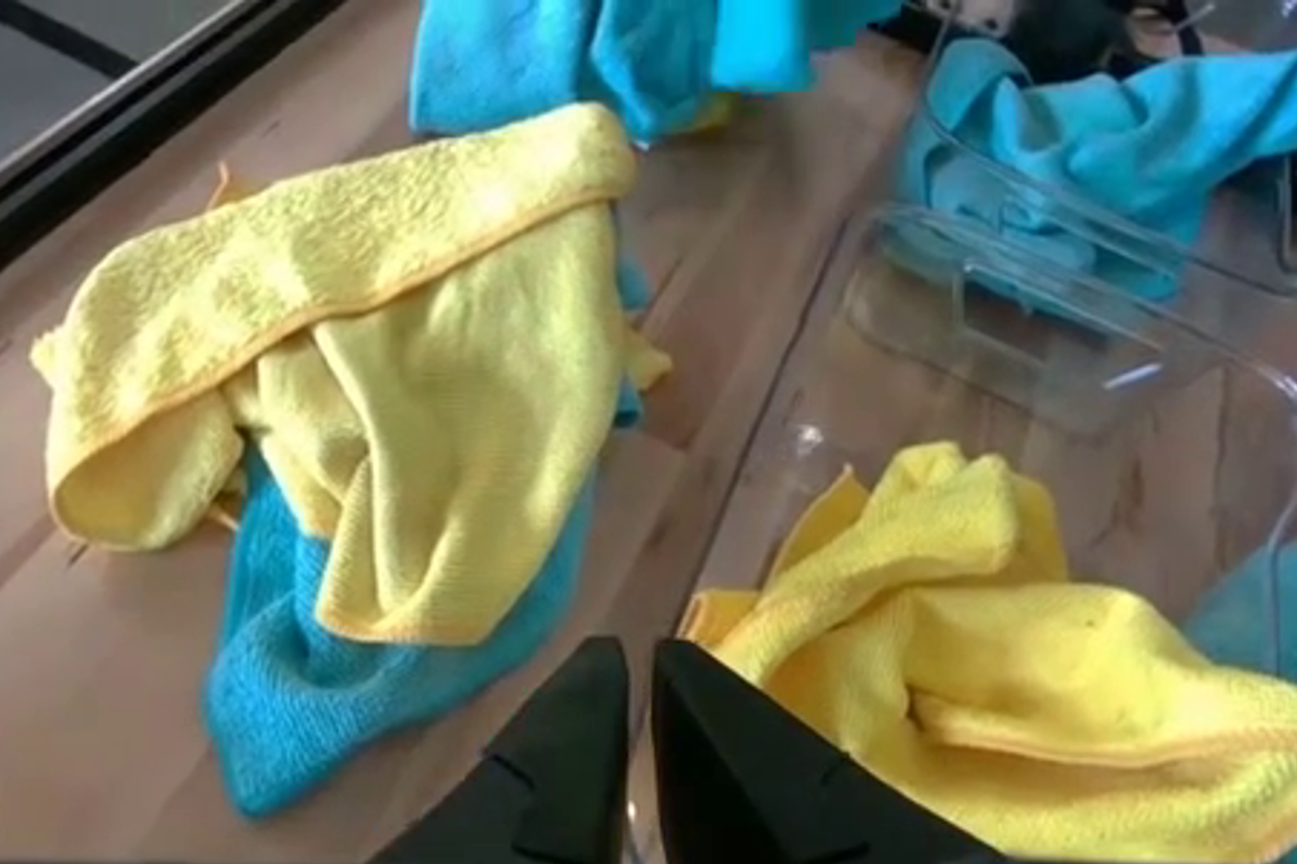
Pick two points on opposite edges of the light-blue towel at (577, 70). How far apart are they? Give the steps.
Real size ~ 18.5 cm
Endpoints: (414, 70), (810, 70)
Size in the image = 810 - 414 = 396 px
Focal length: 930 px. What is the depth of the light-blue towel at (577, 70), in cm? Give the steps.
Depth = focal length * real size / size in the image = 930 * 18.5 / 396 = 43.4 cm
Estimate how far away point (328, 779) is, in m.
0.288
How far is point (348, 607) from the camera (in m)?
0.277
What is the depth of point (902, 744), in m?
0.289
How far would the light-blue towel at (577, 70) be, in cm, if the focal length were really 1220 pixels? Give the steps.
Depth = focal length * real size / size in the image = 1220 * 18.5 / 396 = 57.0 cm
